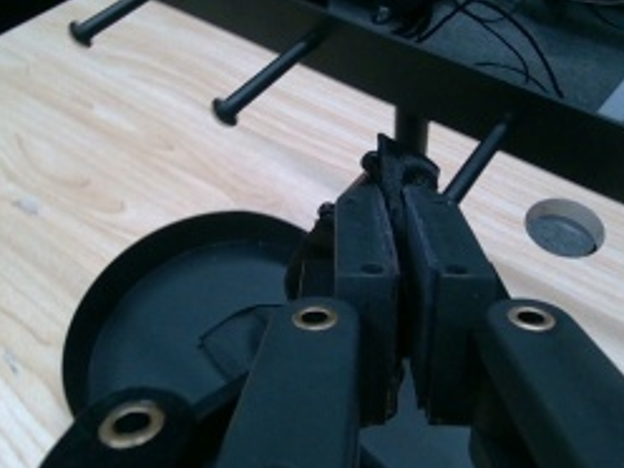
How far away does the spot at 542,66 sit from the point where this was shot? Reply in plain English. From where the picture was taken, the spot at 542,66 is about 1449 millimeters away.
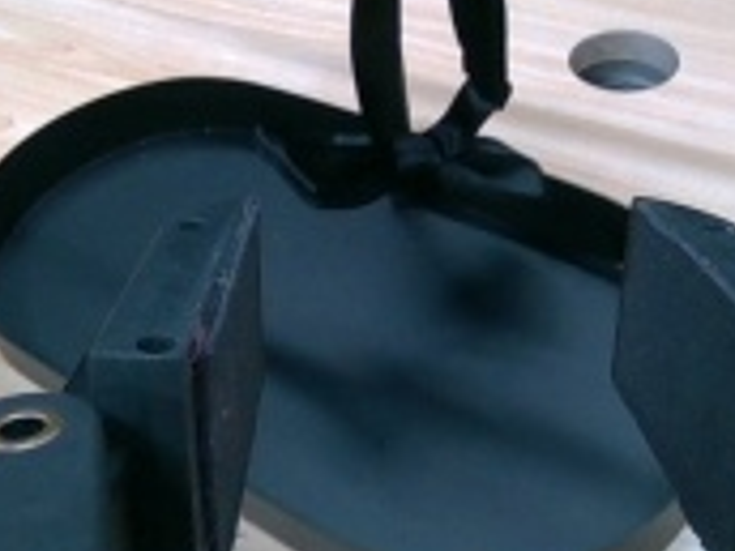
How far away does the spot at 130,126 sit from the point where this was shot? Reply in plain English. From where the picture was taken, the spot at 130,126 is about 419 millimeters away.
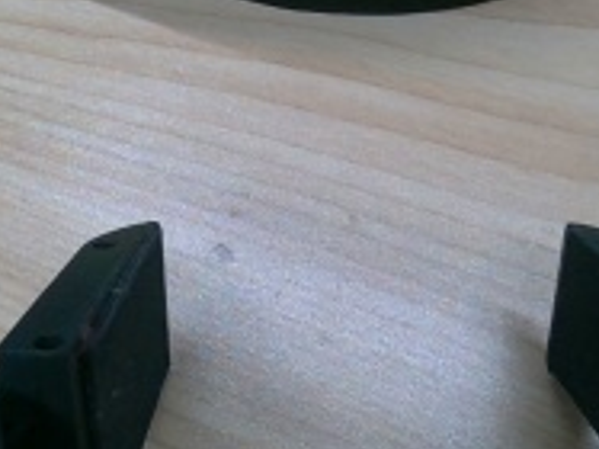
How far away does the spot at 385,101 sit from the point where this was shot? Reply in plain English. From where the picture was taken, the spot at 385,101 is about 133 millimeters away.
